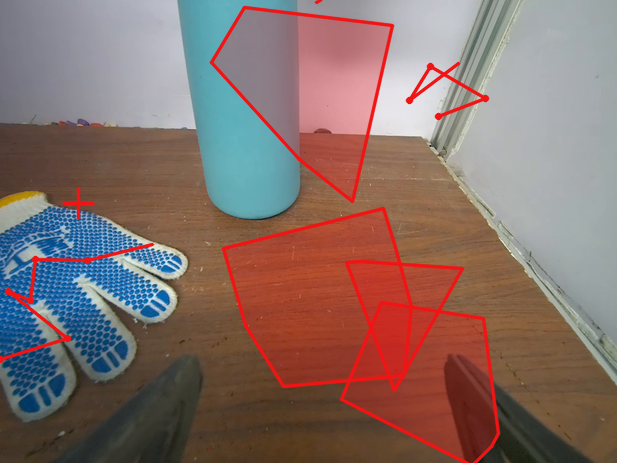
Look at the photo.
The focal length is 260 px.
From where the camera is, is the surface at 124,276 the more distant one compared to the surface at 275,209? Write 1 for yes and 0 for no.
0
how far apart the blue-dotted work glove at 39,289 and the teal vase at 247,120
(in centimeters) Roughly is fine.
Just about 19 cm.
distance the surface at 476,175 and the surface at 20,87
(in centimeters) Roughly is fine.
About 69 cm.
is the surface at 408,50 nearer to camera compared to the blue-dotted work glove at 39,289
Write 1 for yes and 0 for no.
0
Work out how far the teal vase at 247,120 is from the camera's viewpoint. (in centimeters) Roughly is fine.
About 21 cm.
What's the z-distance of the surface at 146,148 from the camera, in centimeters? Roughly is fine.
Depth: 35 cm.
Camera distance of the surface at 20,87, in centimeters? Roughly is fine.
Estimated at 37 cm.
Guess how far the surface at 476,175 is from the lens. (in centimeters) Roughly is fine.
The camera is 42 cm from the surface at 476,175.
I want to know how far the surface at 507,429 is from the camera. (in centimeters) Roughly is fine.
About 7 cm.
